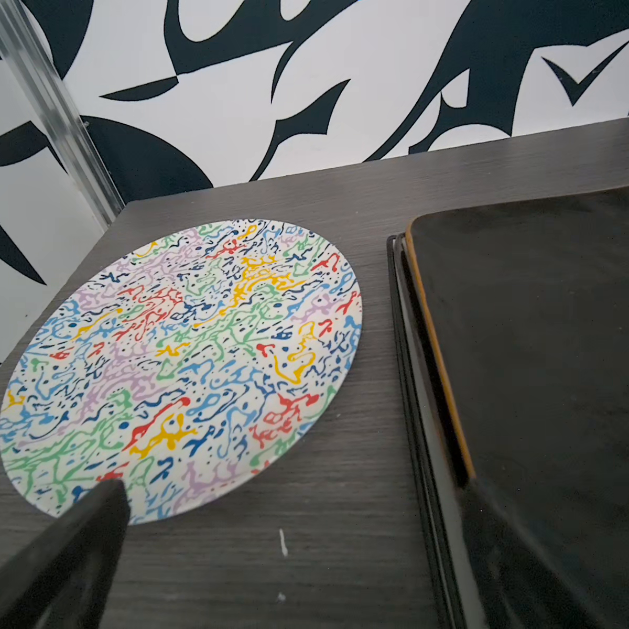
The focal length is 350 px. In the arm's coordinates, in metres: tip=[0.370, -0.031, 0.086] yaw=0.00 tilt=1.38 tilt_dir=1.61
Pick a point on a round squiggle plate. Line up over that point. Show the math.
Round squiggle plate: pixel (184, 368)
Where the gripper would land: (322, 594)
Gap right in the image ≈ -0.080 m
Gap up in the image ≈ 0.116 m
Image right, in the arm's axes = (cos(yaw), sin(yaw)) = (cos(0.00), sin(0.00)) = (1.000, 0.000)
Image up, in the arm's axes = (-sin(yaw), cos(yaw)) = (0.000, 1.000)
Move = gap right × image right + gap up × image up = -0.080 × (1.000, 0.000) + 0.116 × (0.000, 1.000) = (-0.080, 0.116) m
Target = tip + move = (0.370, -0.031) + (-0.080, 0.116) = (0.290, 0.085) m
Distance to move = √((-0.080)² + 0.116²) = 0.141 m
Lined up to begin with (within 0.02 m)? 0.141 ≥ 0.02, so no
